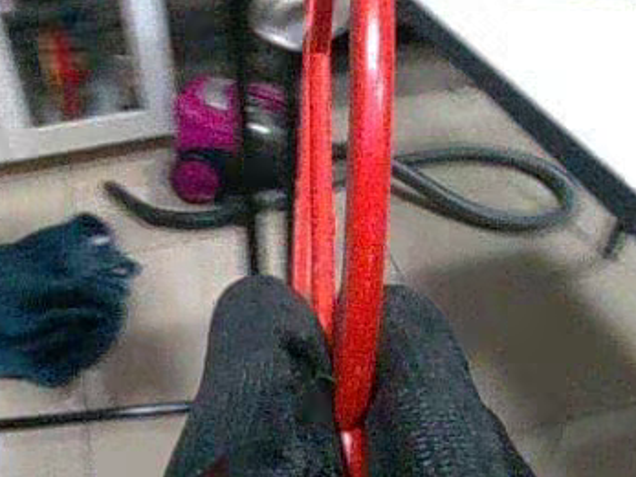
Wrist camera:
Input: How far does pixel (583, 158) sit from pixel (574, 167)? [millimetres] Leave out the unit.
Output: 9
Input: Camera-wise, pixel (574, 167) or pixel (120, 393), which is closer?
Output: pixel (574, 167)
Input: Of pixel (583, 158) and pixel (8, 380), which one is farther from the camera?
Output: pixel (8, 380)
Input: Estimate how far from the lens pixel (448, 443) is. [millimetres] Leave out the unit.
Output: 64
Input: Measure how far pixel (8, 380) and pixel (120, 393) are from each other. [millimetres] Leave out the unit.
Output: 178
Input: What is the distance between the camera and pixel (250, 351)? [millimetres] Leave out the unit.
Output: 70
